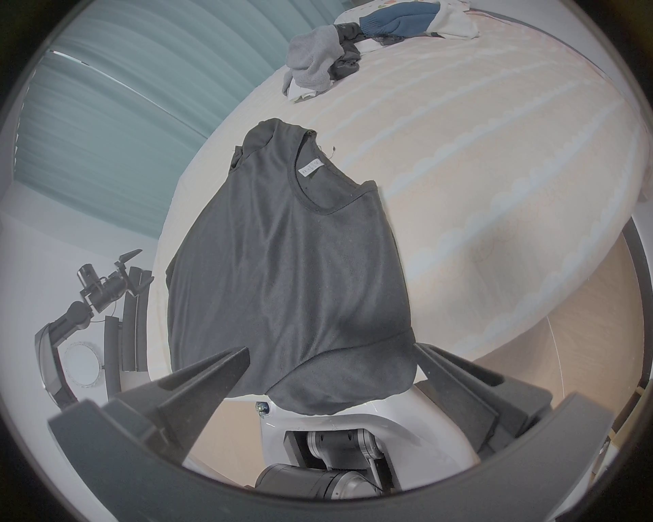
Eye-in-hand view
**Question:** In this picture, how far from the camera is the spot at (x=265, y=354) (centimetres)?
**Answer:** 17.6

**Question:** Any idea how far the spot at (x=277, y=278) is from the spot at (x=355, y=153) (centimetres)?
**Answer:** 18.0

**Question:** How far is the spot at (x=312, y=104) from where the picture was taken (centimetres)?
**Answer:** 28.8

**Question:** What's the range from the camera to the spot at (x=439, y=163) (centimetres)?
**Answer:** 13.9

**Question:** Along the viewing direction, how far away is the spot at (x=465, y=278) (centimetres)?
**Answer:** 11.1

